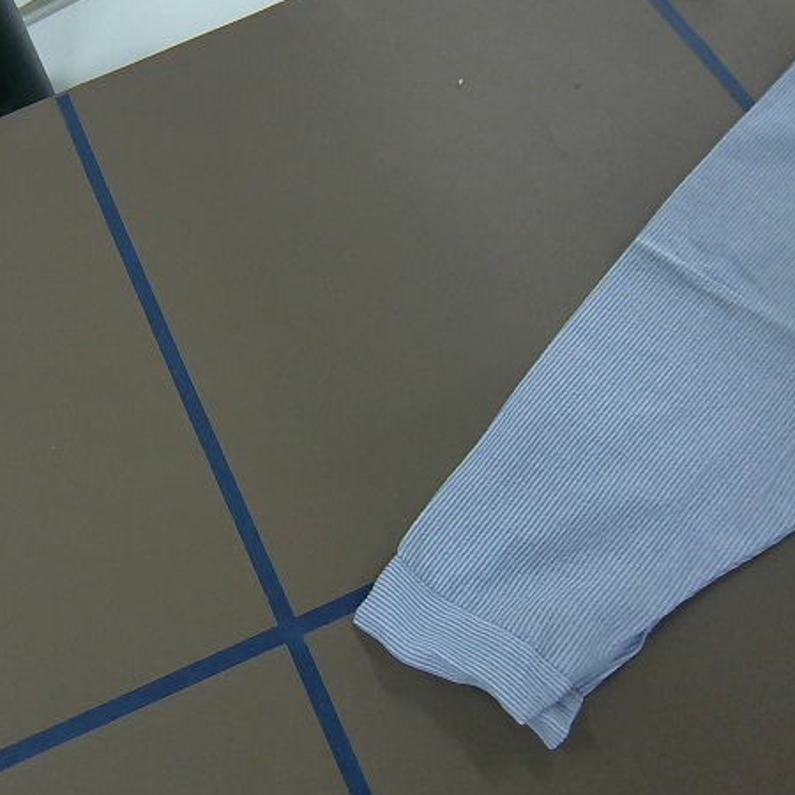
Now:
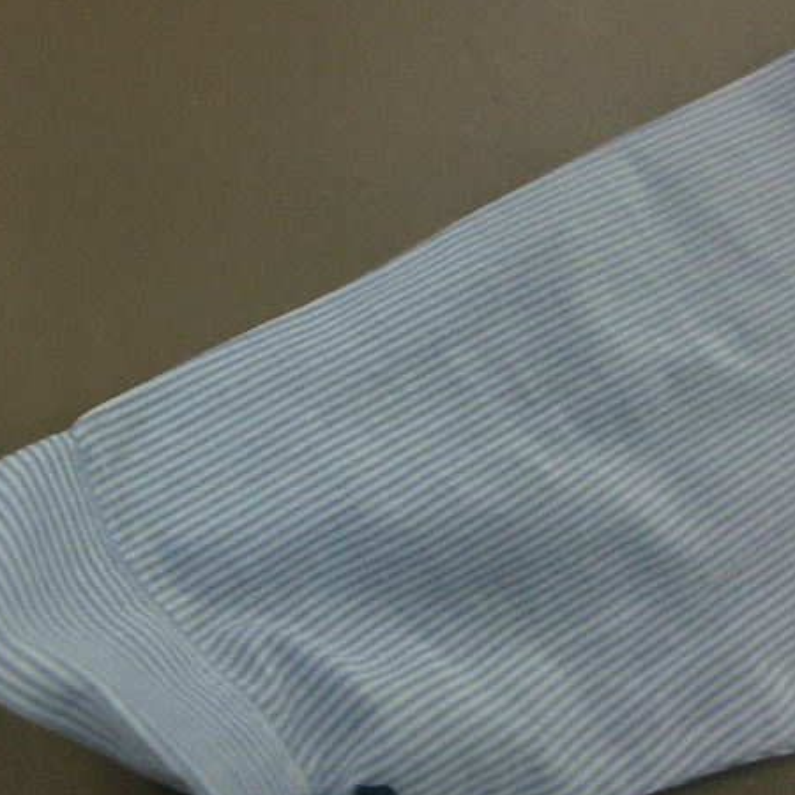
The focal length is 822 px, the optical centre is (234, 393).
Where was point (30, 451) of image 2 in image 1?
[386, 569]
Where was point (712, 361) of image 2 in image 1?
[646, 412]
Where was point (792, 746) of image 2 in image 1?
[735, 564]
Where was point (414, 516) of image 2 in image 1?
[542, 531]
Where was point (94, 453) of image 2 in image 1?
[408, 558]
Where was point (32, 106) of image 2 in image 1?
[319, 425]
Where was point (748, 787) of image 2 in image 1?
[724, 586]
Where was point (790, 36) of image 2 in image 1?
[632, 226]
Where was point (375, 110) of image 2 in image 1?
[454, 361]
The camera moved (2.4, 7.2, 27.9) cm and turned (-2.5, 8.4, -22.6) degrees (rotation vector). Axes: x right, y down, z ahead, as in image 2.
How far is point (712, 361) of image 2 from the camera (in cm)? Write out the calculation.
Match in image 1: (646, 412)
Lens distortion: small
With the camera's turn undone = (646, 412) rotated by (2.5, -8.4, 22.6) degrees = (477, 502)
Disparity in x = 477 - 712 = -235 px
Pixels from centre = 477 - 234 = 243 px
Depth = (focal length * move right - pixels from centre * move ahead) / disparity = (822 * 2.4 - 243 * 27.9) / (-235) = (1972.8 - 6779.7) / (-235) = -4806.9 / (-235) = 20.5 cm
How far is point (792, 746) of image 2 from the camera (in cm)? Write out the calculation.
Match in image 1: (735, 564)
Lens distortion: small
With the camera's turn undone = (735, 564) rotated by (2.5, -8.4, 22.6) degrees = (494, 660)
Disparity in x = 494 - 792 = -298 px
Pixels from centre = 494 - 234 = 260 px
Depth = (focal length * move right - pixels from centre * move ahead) / disparity = (822 * 2.4 - 260 * 27.9) / (-298) = (1972.8 - 7254) / (-298) = -5281.2 / (-298) = 17.7 cm
